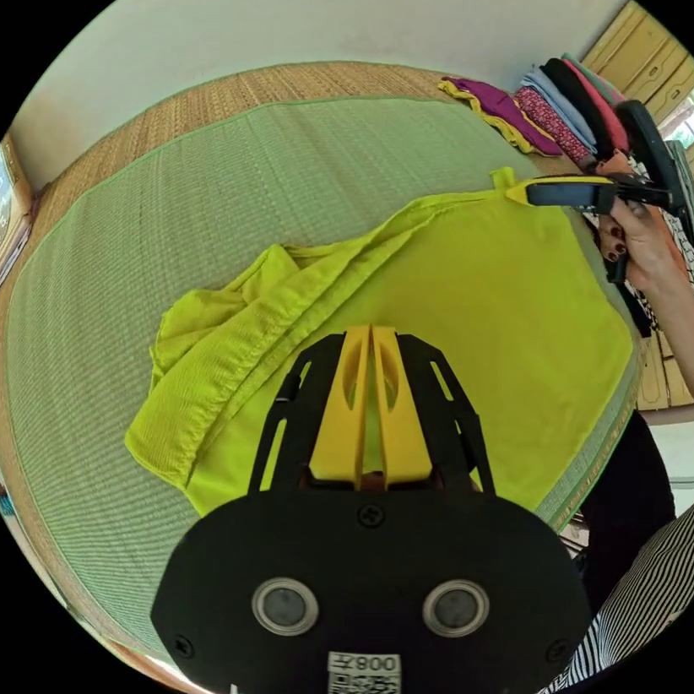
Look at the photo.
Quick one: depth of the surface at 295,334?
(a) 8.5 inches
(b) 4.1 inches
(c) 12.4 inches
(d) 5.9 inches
a
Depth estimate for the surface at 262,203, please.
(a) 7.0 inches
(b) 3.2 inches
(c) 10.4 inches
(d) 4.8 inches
c
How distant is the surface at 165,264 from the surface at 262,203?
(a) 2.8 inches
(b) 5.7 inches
b
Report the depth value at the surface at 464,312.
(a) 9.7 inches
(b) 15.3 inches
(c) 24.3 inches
a
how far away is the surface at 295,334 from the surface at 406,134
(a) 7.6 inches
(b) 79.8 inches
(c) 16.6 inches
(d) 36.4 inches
c
